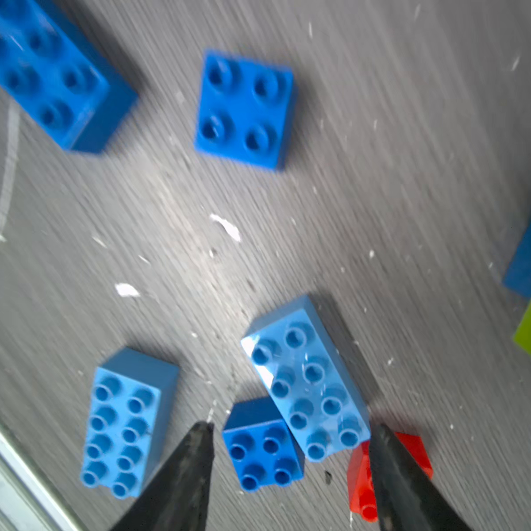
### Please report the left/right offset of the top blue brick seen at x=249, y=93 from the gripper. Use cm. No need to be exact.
2 cm to the left, more or less.

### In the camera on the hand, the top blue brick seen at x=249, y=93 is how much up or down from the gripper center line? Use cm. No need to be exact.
Estimate: 9 cm up.

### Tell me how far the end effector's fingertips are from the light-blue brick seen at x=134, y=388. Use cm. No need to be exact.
About 9 cm from the light-blue brick seen at x=134, y=388.

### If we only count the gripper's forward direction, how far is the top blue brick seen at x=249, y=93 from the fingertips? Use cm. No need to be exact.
Around 5 cm forward.

